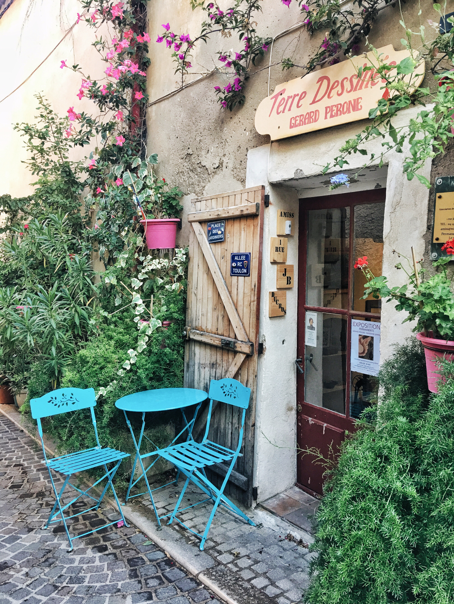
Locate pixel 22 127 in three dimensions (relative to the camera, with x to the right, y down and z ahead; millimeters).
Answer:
(-4341, -3709, 9359)

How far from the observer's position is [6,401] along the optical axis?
7242 mm

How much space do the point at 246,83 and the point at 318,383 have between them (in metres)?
2.77

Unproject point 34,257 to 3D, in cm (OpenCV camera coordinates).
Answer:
(-269, -62, 616)

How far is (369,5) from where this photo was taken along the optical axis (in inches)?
112

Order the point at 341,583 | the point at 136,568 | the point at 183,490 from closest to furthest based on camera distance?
the point at 341,583 < the point at 136,568 < the point at 183,490

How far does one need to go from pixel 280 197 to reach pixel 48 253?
3512mm

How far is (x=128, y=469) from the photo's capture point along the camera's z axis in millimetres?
4172

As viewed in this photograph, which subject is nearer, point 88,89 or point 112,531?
point 112,531

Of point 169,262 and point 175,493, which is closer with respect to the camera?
point 175,493

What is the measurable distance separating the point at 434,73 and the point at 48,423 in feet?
17.0

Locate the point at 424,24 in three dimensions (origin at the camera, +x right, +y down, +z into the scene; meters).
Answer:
(1.18, -1.65, 2.62)

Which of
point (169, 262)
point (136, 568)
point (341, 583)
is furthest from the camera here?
point (169, 262)

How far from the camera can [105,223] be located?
17.7ft

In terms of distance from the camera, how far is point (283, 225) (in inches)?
150

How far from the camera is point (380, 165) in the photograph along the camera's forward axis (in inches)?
98.6

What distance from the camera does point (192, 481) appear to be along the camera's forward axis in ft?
14.0

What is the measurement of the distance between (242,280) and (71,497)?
2583 mm

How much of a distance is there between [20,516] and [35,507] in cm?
17

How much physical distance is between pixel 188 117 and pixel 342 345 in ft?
9.72

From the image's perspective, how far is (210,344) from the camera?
4.26 m

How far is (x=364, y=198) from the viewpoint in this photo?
3412mm
